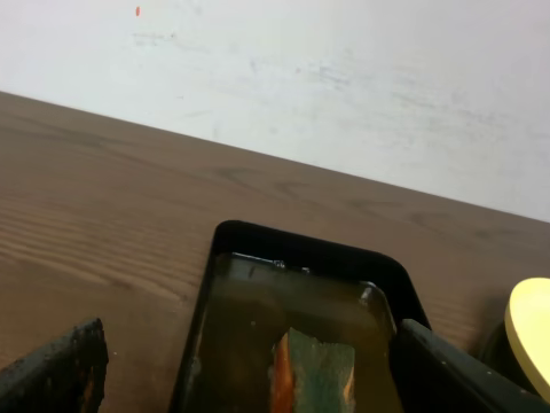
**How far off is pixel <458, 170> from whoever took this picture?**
61.7 cm

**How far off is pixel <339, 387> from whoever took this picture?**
24.5 cm

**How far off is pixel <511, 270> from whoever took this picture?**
50.0 cm

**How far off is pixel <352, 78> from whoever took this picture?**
54.1 cm

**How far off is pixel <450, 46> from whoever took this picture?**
52.0 cm

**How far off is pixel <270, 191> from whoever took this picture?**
50.9 cm

